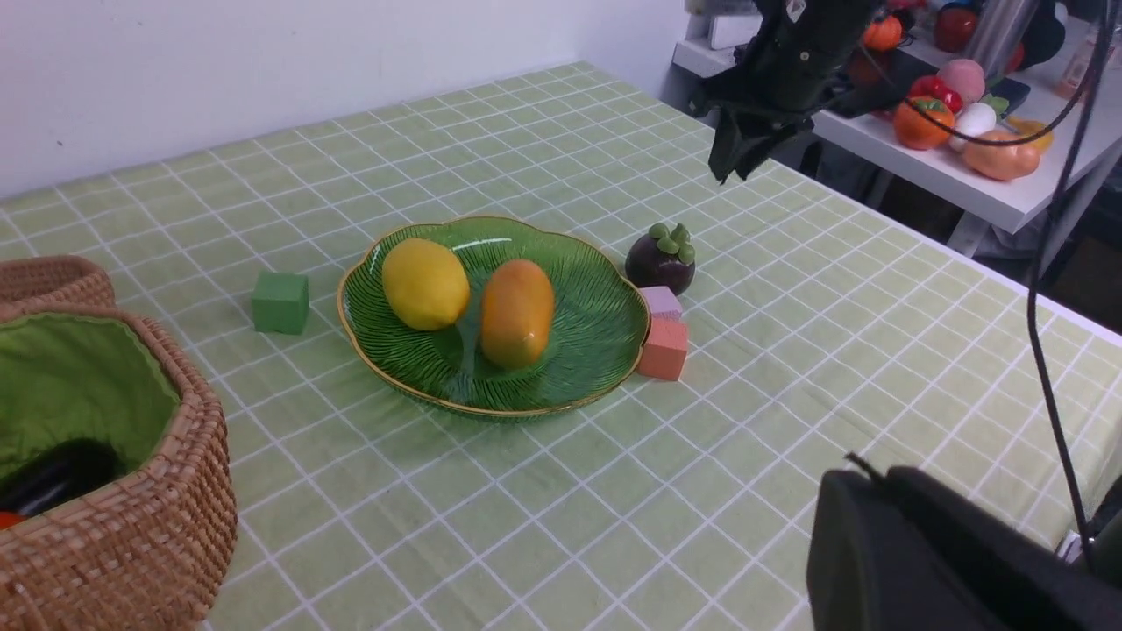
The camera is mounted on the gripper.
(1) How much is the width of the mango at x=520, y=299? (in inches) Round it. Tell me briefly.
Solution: It's about 2 inches across.
